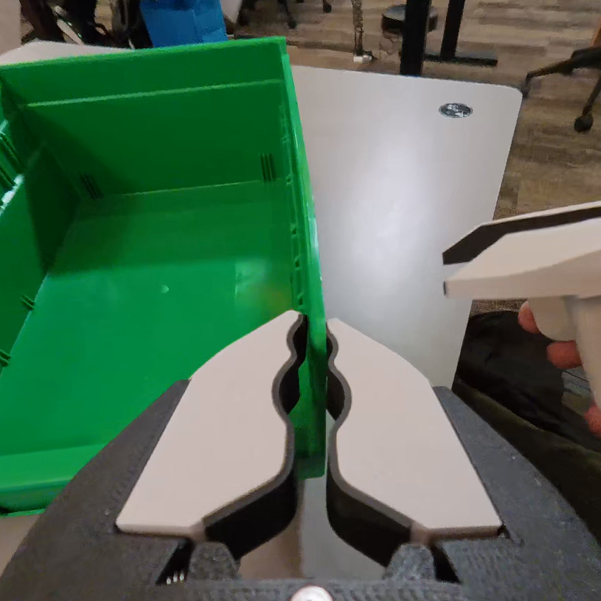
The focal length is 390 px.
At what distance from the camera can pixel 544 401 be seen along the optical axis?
0.78 meters

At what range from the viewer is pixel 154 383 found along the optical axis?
0.762ft

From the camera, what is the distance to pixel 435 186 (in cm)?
35.0

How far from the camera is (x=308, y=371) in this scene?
0.449 feet

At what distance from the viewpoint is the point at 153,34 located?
106.28 inches

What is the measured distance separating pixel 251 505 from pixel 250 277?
0.23 metres

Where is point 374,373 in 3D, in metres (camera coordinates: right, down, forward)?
(0.019, 0.019, 0.096)

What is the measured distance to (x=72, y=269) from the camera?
30.8 cm

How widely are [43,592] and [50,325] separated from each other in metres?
0.26

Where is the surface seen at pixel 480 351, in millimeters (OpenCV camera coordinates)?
(426, 128, 886)

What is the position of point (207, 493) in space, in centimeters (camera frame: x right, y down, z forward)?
(-1.6, 3.5, 6.6)

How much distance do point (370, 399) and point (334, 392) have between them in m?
0.01

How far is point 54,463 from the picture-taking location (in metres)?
0.13

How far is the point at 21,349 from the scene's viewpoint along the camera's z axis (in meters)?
0.26

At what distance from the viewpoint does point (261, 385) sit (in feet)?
0.30
